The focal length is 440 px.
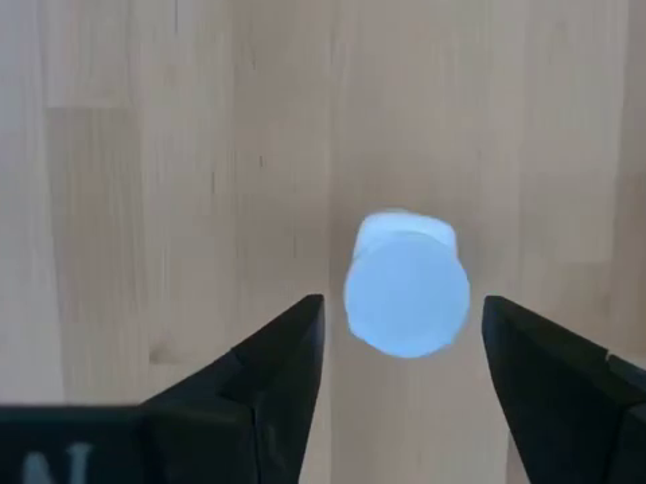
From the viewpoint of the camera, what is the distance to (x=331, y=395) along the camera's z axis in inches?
8.93

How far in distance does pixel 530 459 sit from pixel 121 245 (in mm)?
209

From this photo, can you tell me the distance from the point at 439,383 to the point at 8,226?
0.764 feet

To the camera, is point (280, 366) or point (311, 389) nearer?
point (280, 366)

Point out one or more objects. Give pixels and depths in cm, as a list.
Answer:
- white medicine bottle [404, 292]: 13.3 cm

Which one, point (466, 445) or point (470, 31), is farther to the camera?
point (466, 445)

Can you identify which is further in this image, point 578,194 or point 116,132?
point 116,132

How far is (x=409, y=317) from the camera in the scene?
13.3cm

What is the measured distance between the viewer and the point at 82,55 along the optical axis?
0.723 feet

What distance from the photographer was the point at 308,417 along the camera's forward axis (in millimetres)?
88

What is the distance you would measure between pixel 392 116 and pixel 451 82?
32 millimetres

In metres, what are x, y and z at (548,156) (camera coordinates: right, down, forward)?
(0.110, -0.042, 0.202)

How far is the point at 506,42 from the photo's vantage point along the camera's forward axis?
198 mm

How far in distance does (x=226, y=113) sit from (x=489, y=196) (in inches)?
5.28

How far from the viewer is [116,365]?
23.7 centimetres

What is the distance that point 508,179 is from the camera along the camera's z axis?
0.205m

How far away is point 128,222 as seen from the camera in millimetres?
227

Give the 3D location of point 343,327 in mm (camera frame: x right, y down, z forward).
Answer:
(11, 43, 222)
